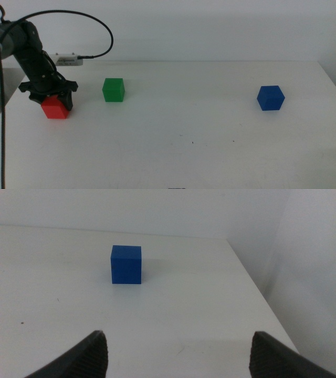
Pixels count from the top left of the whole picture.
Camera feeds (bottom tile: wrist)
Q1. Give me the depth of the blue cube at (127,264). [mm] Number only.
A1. 408

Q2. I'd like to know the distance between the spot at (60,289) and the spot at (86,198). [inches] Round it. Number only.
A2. 12

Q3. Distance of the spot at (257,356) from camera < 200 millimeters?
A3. Yep

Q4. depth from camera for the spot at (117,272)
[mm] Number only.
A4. 416

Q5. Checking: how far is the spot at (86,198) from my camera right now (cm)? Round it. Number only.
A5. 59

